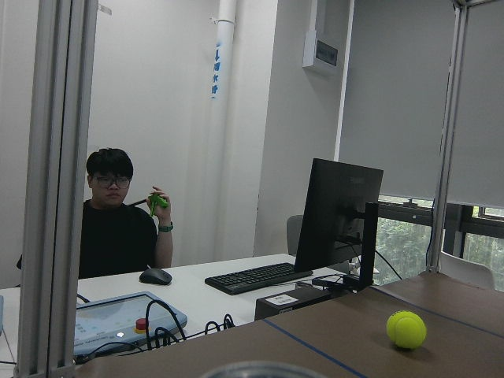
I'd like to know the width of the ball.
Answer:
Around 6.8 centimetres
